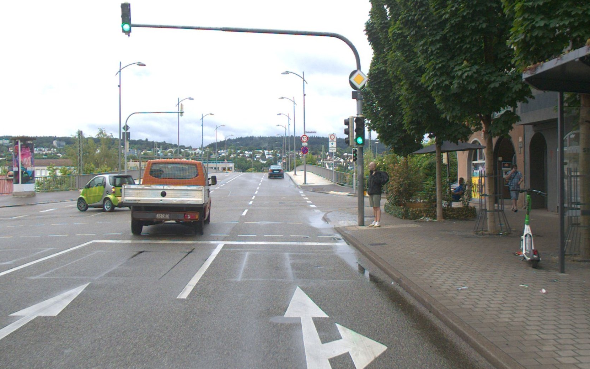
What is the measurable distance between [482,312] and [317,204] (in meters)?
22.8

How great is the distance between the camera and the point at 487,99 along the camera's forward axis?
531 inches

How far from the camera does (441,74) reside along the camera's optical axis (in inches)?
534

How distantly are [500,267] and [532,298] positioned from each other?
221cm

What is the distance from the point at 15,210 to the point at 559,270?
25.4 meters

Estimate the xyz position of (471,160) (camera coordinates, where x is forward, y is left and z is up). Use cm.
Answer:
(2736, -840, 109)

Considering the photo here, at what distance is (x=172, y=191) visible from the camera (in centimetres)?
1377

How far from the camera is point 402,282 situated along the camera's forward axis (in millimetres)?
8475

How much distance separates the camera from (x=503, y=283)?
7.72 metres

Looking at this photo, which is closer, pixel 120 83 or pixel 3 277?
pixel 3 277

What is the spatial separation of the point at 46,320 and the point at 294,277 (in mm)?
3841

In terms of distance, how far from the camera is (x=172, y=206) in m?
13.8

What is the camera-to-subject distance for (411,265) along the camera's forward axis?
31.0 feet

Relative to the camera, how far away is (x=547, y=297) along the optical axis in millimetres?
6831

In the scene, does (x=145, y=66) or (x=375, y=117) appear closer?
(x=375, y=117)

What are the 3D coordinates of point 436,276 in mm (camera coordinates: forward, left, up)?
(8426, -2061, -1277)

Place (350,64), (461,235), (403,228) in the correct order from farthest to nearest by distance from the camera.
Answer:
(350,64) → (403,228) → (461,235)

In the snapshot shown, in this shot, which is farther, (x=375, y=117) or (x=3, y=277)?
(x=375, y=117)

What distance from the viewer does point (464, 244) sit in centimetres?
1178

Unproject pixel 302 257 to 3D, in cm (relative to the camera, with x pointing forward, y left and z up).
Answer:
(1123, -15, -135)

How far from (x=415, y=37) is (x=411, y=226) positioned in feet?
16.5

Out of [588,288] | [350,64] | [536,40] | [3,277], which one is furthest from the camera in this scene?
[350,64]

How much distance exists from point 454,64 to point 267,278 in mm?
7522
